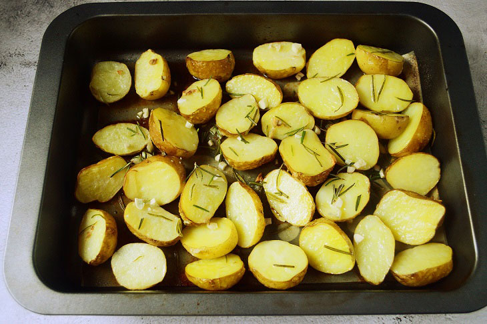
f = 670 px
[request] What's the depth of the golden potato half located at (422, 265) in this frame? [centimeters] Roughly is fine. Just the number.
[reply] 55
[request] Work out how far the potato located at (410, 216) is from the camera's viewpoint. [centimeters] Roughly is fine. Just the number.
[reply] 57
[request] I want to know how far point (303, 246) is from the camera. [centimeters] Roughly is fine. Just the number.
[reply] 57
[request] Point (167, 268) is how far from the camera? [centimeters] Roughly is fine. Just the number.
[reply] 58
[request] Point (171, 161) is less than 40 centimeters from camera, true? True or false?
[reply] False
